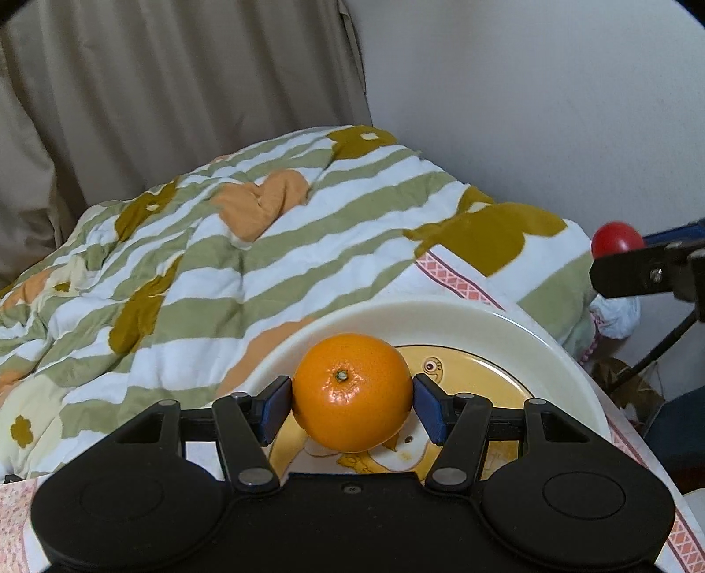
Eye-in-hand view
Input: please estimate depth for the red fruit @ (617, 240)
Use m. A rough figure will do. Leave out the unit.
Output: 0.11
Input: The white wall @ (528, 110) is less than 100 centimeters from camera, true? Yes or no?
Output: yes
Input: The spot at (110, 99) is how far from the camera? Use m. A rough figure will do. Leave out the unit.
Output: 0.70
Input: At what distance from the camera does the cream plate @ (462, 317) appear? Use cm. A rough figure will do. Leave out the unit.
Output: 19
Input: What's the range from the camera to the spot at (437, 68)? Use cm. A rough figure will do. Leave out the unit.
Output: 67
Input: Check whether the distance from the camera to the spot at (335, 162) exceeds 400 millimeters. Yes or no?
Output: yes
